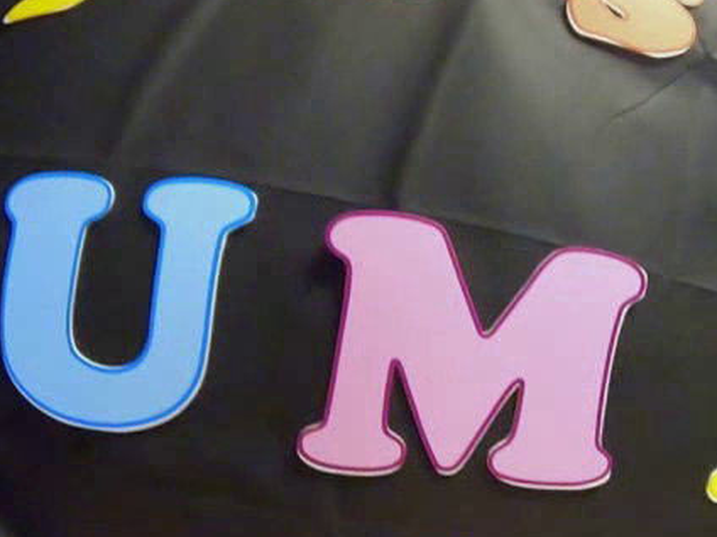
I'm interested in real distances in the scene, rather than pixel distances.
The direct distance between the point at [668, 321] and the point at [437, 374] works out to 12.7 inches.
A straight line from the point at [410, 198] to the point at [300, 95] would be 9.0 inches long.
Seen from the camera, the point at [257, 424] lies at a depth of 24.8 inches.
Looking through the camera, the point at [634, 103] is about 27.0 inches away.
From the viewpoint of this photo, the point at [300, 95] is 27.3 inches away.
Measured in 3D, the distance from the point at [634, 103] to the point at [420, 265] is 16.4 inches.
